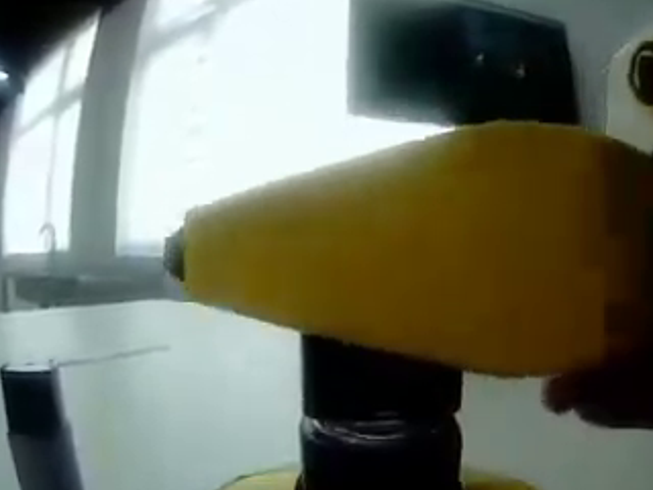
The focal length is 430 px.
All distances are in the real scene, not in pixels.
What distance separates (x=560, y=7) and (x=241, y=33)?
1346 millimetres

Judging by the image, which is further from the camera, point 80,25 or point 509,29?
point 80,25

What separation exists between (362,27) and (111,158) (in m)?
1.850

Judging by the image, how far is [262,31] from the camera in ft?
5.743

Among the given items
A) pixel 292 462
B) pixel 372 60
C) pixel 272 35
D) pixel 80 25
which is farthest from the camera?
pixel 80 25

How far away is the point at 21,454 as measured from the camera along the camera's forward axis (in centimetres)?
12.1

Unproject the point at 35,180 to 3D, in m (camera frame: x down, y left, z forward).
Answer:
(-0.560, 2.263, 2.806)

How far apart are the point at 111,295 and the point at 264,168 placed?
2.823ft

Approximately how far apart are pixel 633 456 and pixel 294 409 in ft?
0.841

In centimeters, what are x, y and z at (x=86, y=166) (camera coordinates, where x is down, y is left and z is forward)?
(-51.9, 148.8, 237.6)

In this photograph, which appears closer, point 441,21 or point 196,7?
point 441,21

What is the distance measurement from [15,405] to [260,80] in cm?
177.2

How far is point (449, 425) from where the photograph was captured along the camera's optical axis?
77 mm

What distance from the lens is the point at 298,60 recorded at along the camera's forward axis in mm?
1632

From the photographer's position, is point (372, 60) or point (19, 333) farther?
point (372, 60)

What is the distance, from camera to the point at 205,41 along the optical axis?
76.02 inches

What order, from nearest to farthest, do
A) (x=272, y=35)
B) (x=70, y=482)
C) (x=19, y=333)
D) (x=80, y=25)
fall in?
(x=70, y=482) → (x=19, y=333) → (x=272, y=35) → (x=80, y=25)

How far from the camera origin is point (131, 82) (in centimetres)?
221.4

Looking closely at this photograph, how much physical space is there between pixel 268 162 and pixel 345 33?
0.796m

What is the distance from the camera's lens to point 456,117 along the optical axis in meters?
0.955

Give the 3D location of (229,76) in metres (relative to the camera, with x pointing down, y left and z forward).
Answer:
(-0.759, 0.439, 1.816)

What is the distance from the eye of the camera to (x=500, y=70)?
0.965 m

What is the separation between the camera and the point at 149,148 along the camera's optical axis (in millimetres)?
2052
